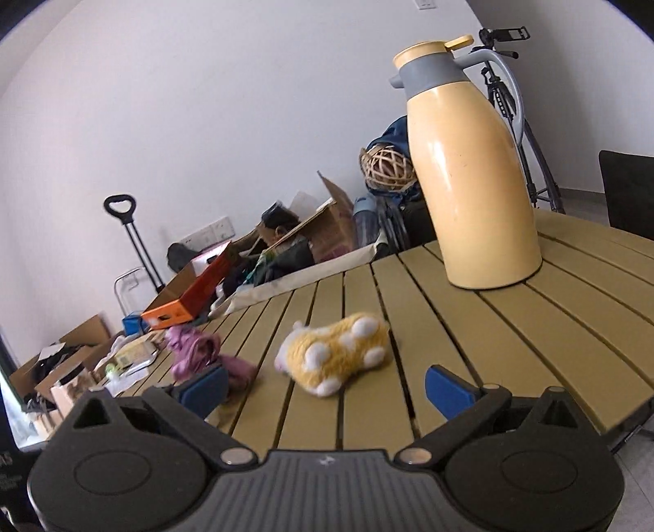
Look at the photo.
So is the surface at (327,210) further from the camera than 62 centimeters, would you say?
Yes

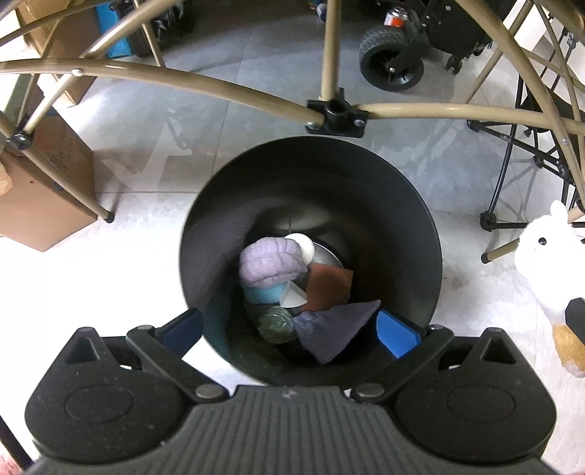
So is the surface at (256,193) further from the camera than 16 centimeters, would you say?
Yes

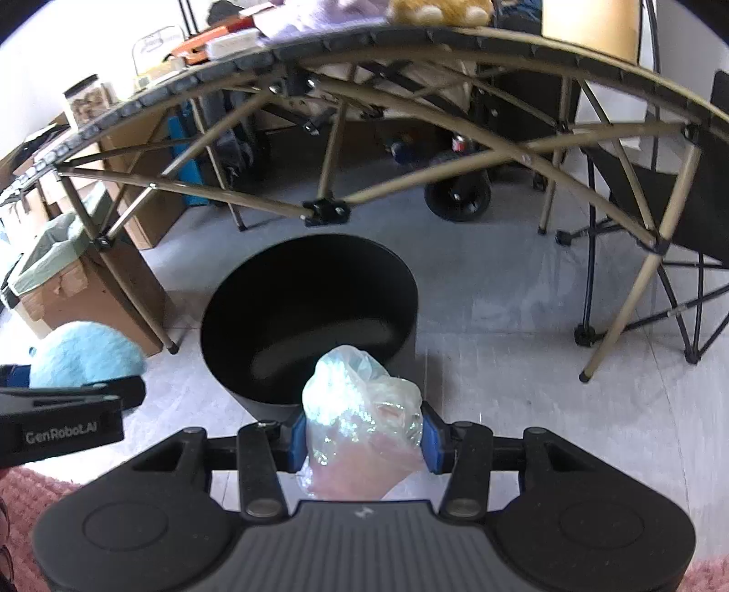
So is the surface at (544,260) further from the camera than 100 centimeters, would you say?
No

